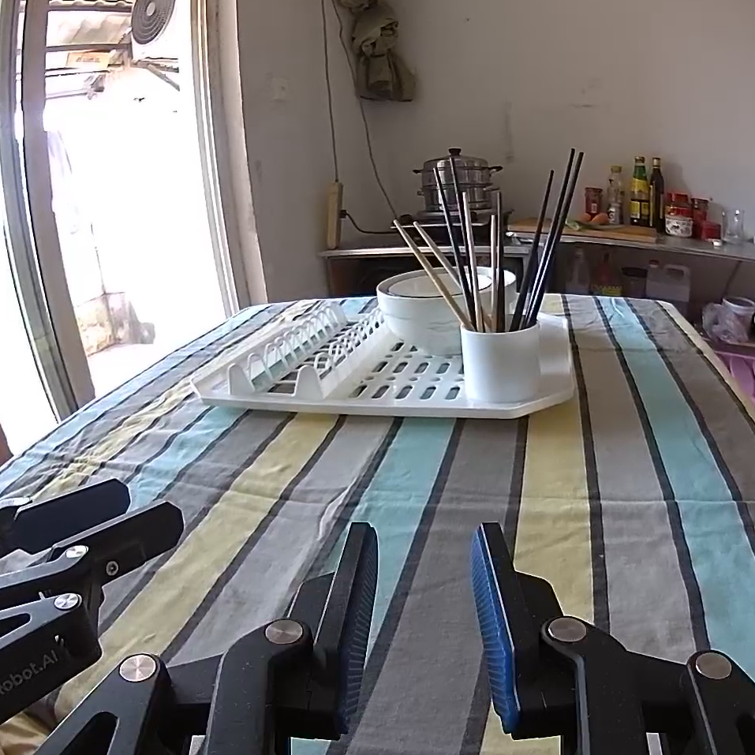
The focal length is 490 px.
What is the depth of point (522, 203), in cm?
163.5
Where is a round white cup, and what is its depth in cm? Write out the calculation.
Location: (500, 362)
Edge pixels: (463, 367), (540, 362)
Apparent span = sqrt((540 - 463)^2 + (367 - 362)^2) = 77 px
Real span: about 6.2 cm
Distance from the camera = focal length * real span / apparent span = 490 * 6.2 / 77 = 39.5 cm
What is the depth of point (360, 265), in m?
1.665
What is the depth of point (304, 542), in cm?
27.4
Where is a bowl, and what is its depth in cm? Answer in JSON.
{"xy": [421, 319], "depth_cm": 47.0}
